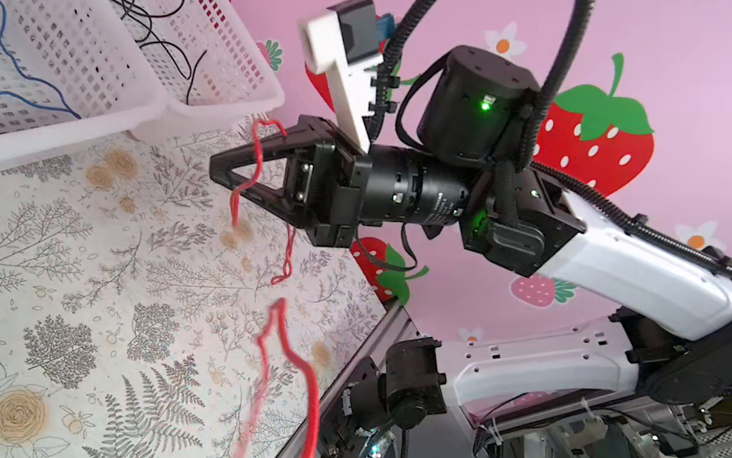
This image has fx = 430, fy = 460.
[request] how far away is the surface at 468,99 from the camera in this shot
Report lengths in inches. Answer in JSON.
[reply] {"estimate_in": 12.5}
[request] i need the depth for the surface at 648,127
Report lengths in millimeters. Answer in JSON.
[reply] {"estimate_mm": 695}
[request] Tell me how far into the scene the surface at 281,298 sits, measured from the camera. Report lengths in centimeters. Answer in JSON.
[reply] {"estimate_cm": 59.3}
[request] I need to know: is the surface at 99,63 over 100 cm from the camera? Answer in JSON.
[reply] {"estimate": false}
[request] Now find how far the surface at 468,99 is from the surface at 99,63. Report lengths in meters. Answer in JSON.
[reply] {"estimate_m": 0.372}
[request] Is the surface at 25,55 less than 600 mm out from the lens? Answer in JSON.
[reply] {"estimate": true}
